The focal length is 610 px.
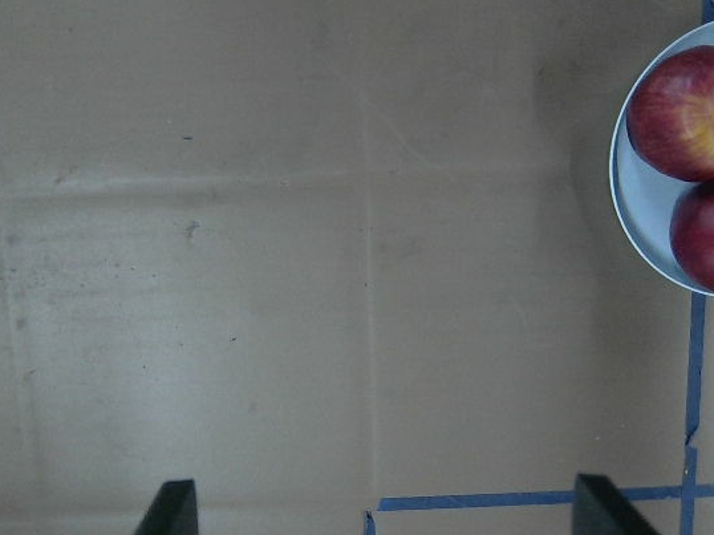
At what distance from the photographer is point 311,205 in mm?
417

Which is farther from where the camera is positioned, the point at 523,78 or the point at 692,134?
the point at 523,78

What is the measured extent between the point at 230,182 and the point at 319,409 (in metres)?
0.171

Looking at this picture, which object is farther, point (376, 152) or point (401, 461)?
point (401, 461)

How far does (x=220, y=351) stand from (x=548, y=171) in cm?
25.8

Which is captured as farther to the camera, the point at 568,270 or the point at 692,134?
the point at 568,270

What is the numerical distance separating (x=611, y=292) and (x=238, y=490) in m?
0.301

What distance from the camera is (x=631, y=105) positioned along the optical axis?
381 millimetres

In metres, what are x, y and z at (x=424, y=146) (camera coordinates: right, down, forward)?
(0.045, -0.081, 0.415)

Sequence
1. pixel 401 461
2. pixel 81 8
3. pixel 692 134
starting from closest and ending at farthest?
1. pixel 692 134
2. pixel 81 8
3. pixel 401 461

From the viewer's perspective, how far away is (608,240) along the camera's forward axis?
1.404 ft

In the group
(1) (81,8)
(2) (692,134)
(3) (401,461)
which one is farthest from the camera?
(3) (401,461)

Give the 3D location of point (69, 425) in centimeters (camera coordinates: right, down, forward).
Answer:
(-20.5, 11.3, 43.2)

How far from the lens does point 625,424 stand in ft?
1.466

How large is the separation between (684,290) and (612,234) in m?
0.066

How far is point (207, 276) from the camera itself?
16.59 inches

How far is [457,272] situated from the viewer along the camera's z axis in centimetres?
42.7

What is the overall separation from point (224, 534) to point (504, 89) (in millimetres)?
372

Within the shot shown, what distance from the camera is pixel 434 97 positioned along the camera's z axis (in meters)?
0.410

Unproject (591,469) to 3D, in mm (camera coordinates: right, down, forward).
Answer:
(170, 147, 451)

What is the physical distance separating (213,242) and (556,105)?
0.250 meters

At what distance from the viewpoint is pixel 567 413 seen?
0.444 metres

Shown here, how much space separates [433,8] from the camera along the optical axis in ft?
1.321
